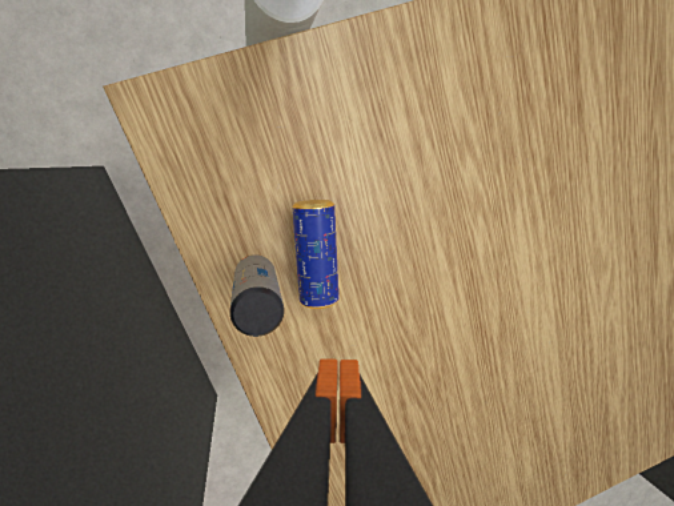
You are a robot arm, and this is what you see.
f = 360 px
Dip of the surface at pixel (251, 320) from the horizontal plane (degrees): 0
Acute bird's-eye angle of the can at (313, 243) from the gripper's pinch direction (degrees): 87
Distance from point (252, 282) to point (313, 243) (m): 0.10
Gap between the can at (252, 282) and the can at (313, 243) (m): 0.03
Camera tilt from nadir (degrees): 20
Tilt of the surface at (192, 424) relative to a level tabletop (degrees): 90
